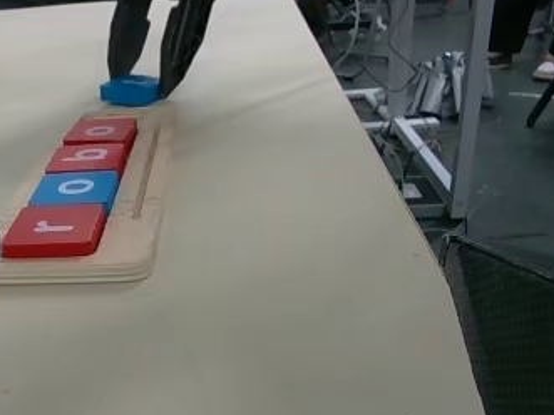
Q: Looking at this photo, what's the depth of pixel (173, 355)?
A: 17.9 cm.
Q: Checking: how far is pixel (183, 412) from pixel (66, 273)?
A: 7.8 cm.
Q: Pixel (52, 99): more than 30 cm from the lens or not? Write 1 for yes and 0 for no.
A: 1
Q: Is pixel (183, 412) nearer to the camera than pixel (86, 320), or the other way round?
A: Pixel (183, 412).
